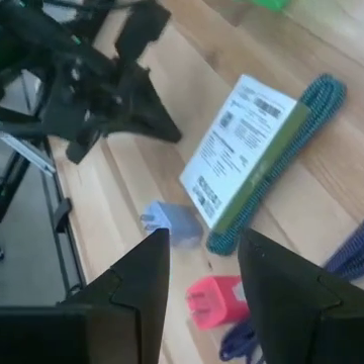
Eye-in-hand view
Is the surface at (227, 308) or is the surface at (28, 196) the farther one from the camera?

the surface at (28, 196)

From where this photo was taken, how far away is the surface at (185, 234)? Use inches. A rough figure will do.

roughly 12 inches

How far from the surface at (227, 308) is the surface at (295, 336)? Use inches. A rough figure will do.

roughly 7 inches

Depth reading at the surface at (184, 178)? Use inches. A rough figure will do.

roughly 13 inches

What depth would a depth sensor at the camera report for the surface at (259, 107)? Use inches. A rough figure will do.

roughly 10 inches

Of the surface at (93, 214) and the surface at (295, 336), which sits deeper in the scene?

the surface at (93, 214)

